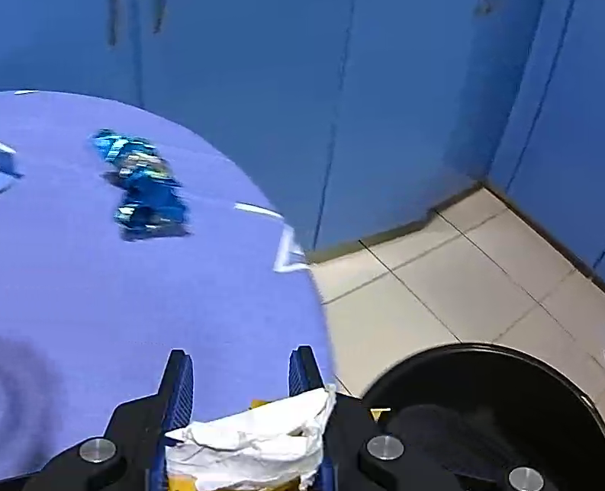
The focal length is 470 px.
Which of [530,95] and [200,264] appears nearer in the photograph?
[200,264]

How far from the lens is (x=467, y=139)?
117.8 centimetres

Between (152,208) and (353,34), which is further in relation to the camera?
(353,34)

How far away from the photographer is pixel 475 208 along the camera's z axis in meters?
1.375

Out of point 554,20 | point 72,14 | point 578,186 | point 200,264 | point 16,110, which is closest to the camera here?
point 200,264

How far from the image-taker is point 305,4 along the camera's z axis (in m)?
0.640

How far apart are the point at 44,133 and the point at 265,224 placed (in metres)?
0.208

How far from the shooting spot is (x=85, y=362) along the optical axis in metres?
0.197

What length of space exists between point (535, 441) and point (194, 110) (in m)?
0.590

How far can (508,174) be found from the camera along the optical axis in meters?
1.353

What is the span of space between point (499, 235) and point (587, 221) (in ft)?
0.902

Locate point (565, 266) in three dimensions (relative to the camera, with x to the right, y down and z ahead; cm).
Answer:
(78.9, 6.2, 124.2)

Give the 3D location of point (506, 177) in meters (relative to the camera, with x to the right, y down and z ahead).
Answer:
(0.643, -0.209, 1.365)

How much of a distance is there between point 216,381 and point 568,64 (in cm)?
125.2

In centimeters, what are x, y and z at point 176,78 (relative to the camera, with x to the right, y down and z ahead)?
(-16.7, -22.9, 59.6)

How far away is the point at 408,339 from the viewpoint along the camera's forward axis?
98.4 centimetres

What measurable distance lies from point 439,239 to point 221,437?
1232mm

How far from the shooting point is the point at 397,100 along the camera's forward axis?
2.963 feet

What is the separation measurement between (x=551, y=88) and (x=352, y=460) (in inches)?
52.34

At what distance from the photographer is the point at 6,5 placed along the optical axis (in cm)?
38.7

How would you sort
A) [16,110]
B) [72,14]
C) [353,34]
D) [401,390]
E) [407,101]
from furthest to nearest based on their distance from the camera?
[407,101] > [353,34] > [72,14] > [16,110] > [401,390]

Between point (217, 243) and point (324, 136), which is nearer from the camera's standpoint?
point (217, 243)

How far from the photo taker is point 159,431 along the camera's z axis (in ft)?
0.265
